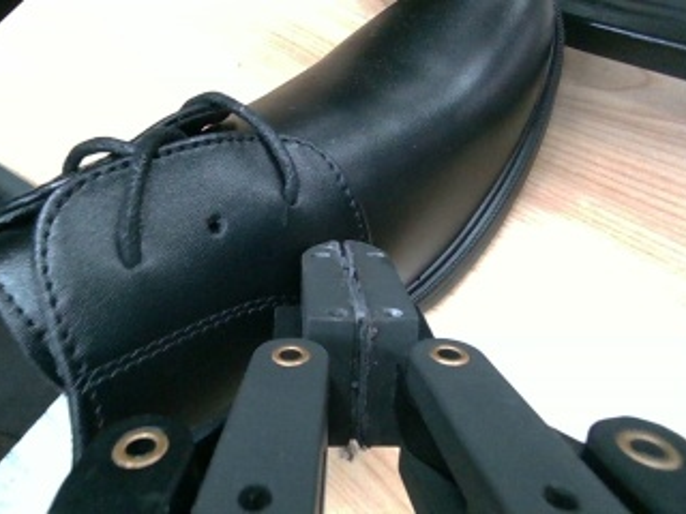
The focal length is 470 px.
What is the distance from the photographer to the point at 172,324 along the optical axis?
0.09 meters

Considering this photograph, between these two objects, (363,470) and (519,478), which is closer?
(519,478)

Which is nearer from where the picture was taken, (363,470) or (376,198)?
(376,198)

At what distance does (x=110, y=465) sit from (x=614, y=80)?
210 millimetres

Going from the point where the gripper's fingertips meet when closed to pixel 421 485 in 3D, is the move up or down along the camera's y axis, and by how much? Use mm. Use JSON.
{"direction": "down", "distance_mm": 29}

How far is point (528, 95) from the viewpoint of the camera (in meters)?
0.16

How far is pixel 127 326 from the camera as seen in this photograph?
87mm

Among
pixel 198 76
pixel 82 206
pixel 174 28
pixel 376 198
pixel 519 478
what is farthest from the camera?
pixel 174 28

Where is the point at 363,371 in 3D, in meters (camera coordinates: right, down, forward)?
(0.003, 0.019, 0.079)

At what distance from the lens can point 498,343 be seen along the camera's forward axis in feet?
0.52

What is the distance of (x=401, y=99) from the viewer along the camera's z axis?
0.442ft

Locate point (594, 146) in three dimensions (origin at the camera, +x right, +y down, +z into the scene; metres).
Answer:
(0.091, -0.040, 0.178)

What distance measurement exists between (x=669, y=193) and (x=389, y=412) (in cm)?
13.8

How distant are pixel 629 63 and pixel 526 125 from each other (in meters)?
0.06

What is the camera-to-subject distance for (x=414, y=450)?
7.5 cm

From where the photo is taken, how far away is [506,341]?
0.16 metres

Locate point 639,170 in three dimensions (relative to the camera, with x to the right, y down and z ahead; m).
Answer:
(0.102, -0.030, 0.170)

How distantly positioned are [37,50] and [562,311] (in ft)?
1.22

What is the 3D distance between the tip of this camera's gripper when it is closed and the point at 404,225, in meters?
0.03

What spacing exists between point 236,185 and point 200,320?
0.03 meters

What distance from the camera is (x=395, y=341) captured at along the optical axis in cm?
7.9

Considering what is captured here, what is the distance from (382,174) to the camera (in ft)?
0.36

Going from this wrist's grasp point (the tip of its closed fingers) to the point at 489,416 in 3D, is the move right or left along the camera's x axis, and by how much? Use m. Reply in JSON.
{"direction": "right", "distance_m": 0.019}

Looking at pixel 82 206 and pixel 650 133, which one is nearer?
pixel 82 206

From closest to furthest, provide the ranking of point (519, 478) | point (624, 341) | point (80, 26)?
point (519, 478) → point (624, 341) → point (80, 26)

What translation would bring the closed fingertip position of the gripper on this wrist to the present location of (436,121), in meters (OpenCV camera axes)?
(0.028, -0.046, 0.025)
